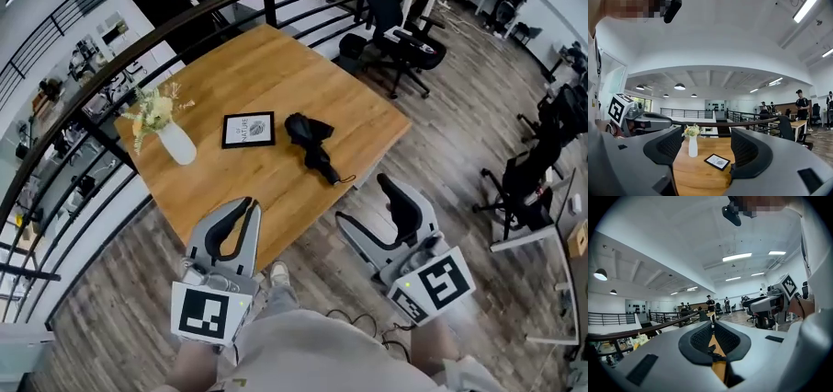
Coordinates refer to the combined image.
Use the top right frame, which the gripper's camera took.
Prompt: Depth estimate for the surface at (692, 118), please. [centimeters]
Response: 665 centimeters.

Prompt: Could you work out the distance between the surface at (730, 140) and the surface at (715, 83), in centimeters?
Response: 558 centimeters.

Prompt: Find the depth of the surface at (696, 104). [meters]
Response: 6.93 meters.

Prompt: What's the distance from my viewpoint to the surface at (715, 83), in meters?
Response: 6.18 meters.

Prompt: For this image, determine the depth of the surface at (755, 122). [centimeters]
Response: 124 centimeters.

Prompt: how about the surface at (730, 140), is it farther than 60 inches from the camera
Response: No.

